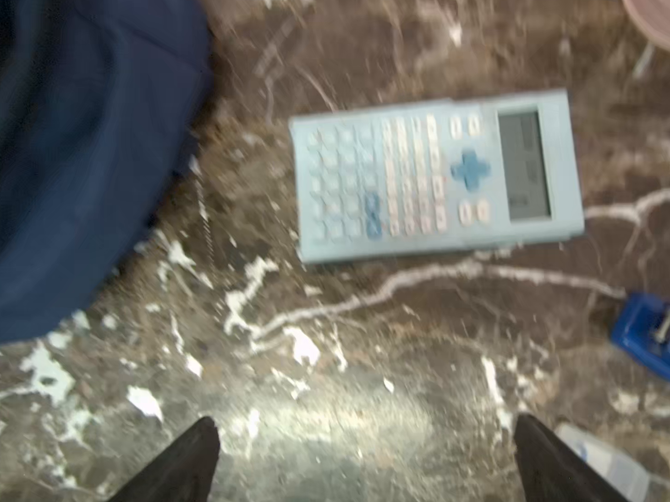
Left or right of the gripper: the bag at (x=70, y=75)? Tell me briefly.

Left, as far as I can tell.

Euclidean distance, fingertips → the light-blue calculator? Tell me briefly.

Roughly 121 mm.

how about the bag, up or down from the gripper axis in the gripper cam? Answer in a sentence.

The gripper should go up.

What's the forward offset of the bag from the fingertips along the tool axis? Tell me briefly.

Around 93 mm forward.

